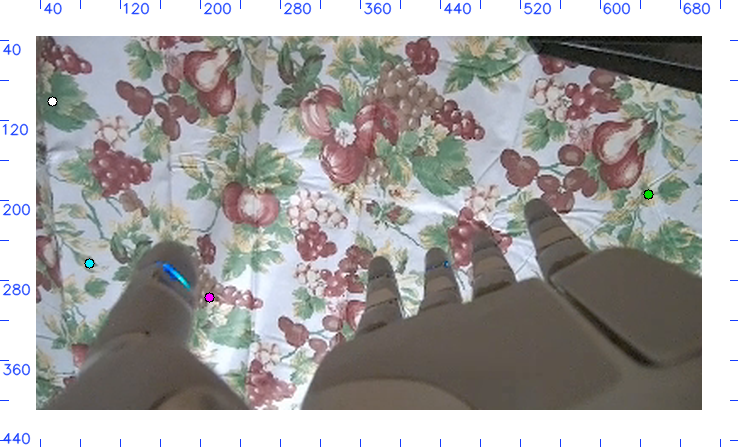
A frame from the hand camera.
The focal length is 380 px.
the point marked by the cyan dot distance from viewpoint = 25.4 inches
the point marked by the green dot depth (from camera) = 20.3 inches
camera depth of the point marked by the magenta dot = 23.9 inches
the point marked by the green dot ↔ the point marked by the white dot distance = 34.2 inches
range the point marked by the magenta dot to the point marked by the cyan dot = 8.9 inches
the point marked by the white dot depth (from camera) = 22.1 inches
